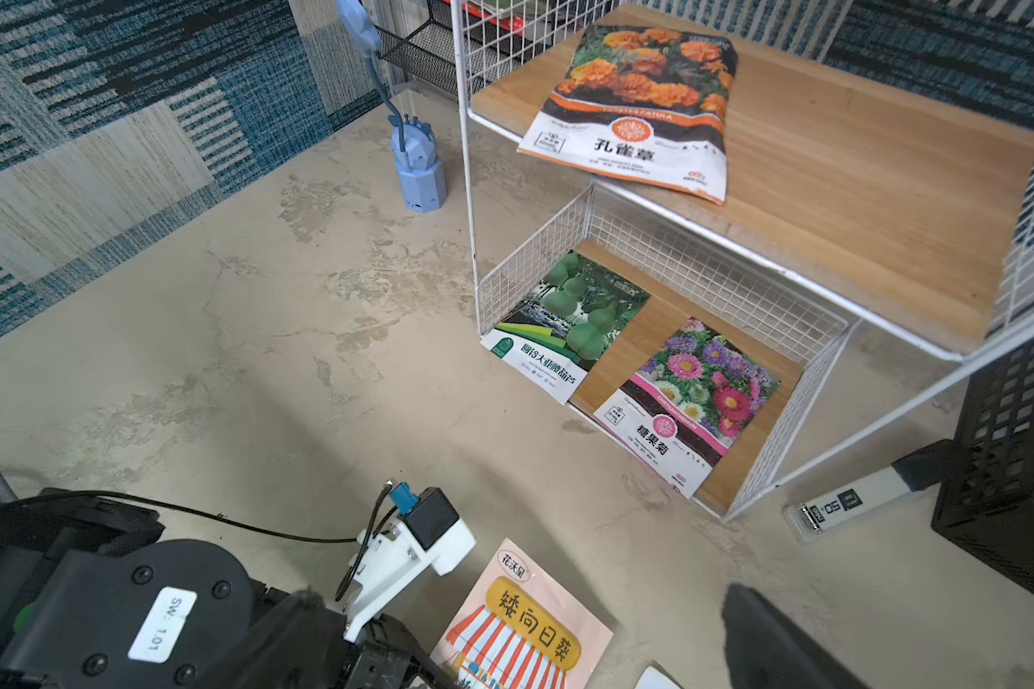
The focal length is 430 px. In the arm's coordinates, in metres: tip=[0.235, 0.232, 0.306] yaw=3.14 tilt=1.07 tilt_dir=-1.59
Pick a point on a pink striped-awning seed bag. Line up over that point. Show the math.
Pink striped-awning seed bag: at (513, 647)
Where the gripper would land: (511, 669)
Offset right in the image ≈ 0.001 m
Offset up in the image ≈ 0.012 m
Image right, in the arm's axes = (cos(yaw), sin(yaw)) = (cos(3.14), sin(3.14)) = (-1.000, 0.002)
Image up, in the arm's axes = (-sin(yaw), cos(yaw)) = (-0.002, -1.000)
Move = offset right · image right + offset up · image up = 0.001 · (-1.000, 0.002) + 0.012 · (-0.002, -1.000) = (-0.001, -0.012) m
New position = tip + move = (0.235, 0.232) + (-0.001, -0.012) = (0.234, 0.220) m
Length of the move = √((-0.001)² + (-0.012)²) = 0.012 m
Lined up before the move (within 0.02 m)? 0.012 < 0.02, so yes
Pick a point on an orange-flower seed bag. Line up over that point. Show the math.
Orange-flower seed bag: at (639, 104)
Where the gripper would land: (511, 669)
Offset right in the image ≈ 0.071 m
Offset up in the image ≈ 0.268 m
Image right, in the arm's axes = (cos(yaw), sin(yaw)) = (cos(3.14), sin(3.14)) = (-1.000, 0.002)
Image up, in the arm's axes = (-sin(yaw), cos(yaw)) = (-0.002, -1.000)
Move = offset right · image right + offset up · image up = 0.071 · (-1.000, 0.002) + 0.268 · (-0.002, -1.000) = (-0.072, -0.268) m
New position = tip + move = (0.235, 0.232) + (-0.072, -0.268) = (0.163, -0.036) m
Length of the move = √((-0.072)² + (-0.268)²) = 0.278 m
Lined up before the move (within 0.02 m)? 0.278 ≥ 0.02, so no
